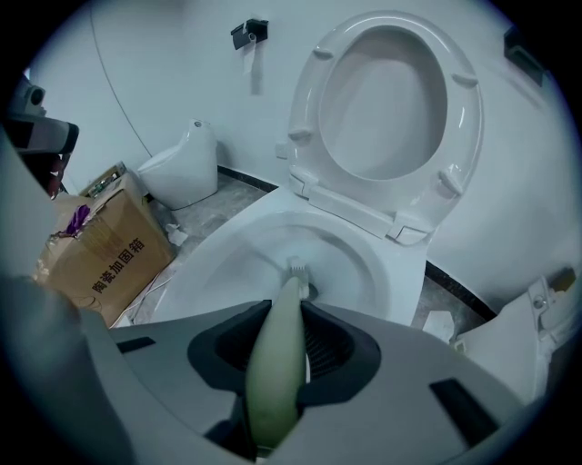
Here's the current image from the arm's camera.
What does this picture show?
A gripper holds a pale green-handled brush over an open white toilet, with a cardboard box and other white toilet fixtures nearby.
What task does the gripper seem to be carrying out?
Cleaning with a brush
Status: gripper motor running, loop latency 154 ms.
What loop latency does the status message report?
The reported loop latency is 154 ms.
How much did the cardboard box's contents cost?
Can't tell from the photo
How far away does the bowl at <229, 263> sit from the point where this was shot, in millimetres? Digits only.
252
